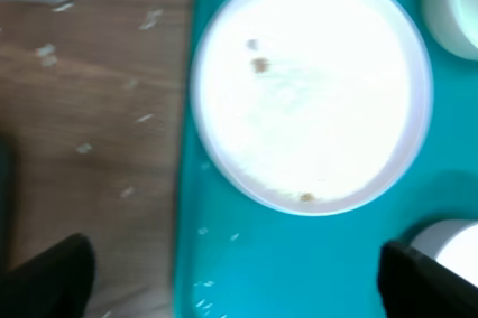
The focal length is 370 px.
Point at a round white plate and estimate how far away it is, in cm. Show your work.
Pixel: (312, 61)
Edge pixels: (225, 4), (399, 177)
Size in the image = sqrt((399 - 225)^2 + (177 - 4)^2) = 245 px
True size: about 19.4 cm
Distance = focal length * true size / size in the image = 370 * 19.4 / 245 = 29.3 cm
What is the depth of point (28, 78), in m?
0.26
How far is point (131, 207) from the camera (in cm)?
27.0
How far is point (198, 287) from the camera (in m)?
0.28
